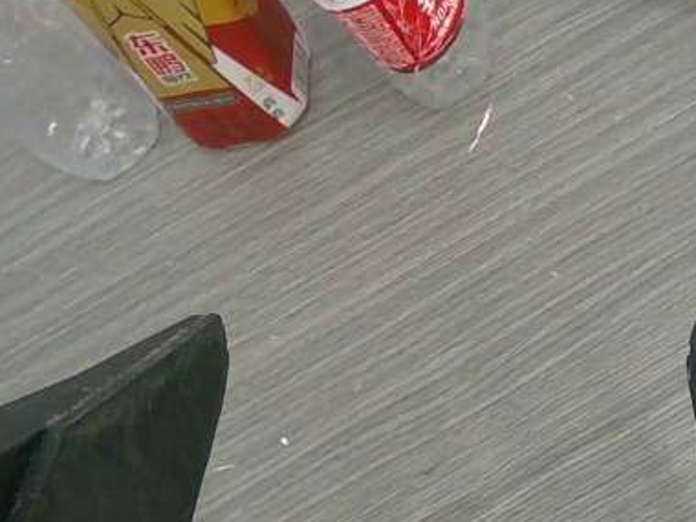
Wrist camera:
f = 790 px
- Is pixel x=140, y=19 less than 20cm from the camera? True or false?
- False
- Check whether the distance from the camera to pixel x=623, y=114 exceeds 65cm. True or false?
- False
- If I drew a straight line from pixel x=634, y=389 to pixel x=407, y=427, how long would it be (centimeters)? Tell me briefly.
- distance from pixel x=634, y=389 to pixel x=407, y=427 is roughly 8.9cm
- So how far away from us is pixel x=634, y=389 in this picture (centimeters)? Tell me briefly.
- In this image, the depth of pixel x=634, y=389 is roughly 28.6cm.
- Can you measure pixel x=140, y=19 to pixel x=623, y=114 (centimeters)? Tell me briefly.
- The vector from pixel x=140, y=19 to pixel x=623, y=114 has a length of 20.0cm.
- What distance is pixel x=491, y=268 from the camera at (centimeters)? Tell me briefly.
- The distance from the camera to pixel x=491, y=268 is 32.6cm.
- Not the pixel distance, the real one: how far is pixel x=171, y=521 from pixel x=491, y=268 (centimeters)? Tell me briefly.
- The distance separating pixel x=171, y=521 and pixel x=491, y=268 is roughly 21.8cm.
